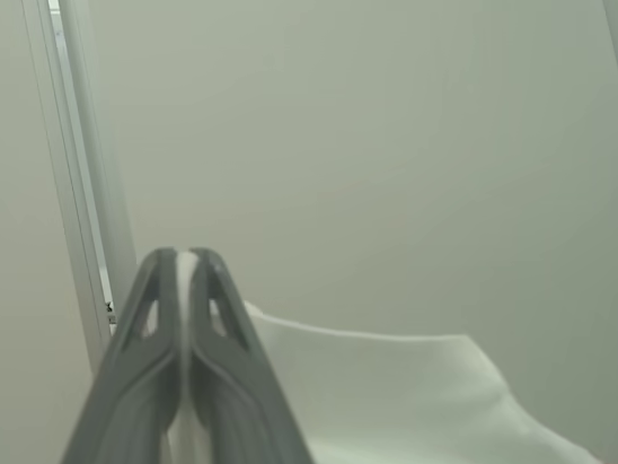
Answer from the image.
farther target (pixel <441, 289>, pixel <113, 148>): pixel <441, 289>
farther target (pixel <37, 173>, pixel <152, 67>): pixel <152, 67>
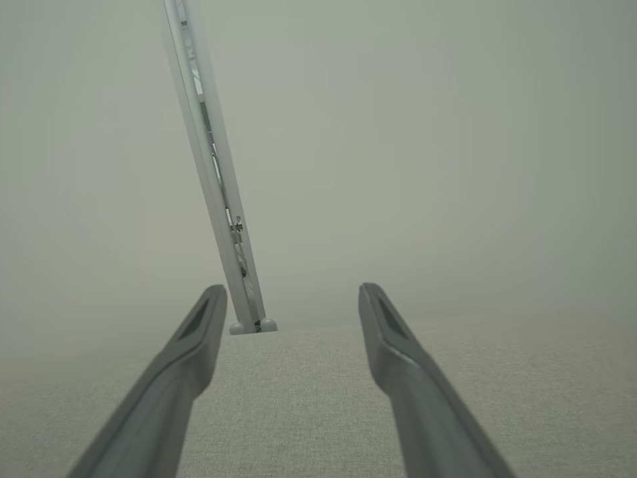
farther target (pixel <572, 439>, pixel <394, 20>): pixel <394, 20>
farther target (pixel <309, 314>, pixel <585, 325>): pixel <309, 314>
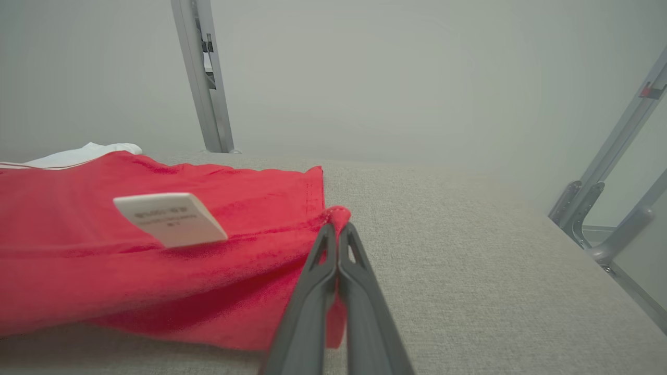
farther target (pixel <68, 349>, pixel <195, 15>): pixel <195, 15>
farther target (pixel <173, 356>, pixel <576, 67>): pixel <576, 67>
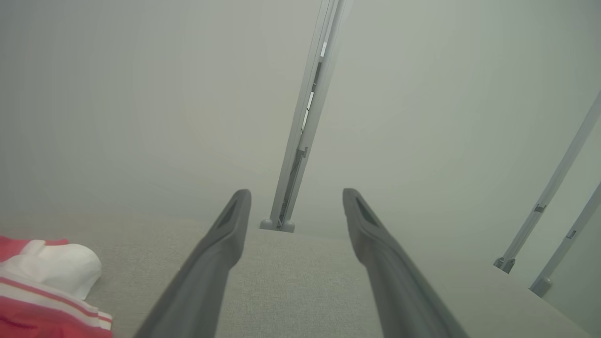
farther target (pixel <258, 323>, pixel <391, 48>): pixel <391, 48>
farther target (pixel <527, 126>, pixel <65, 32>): pixel <527, 126>
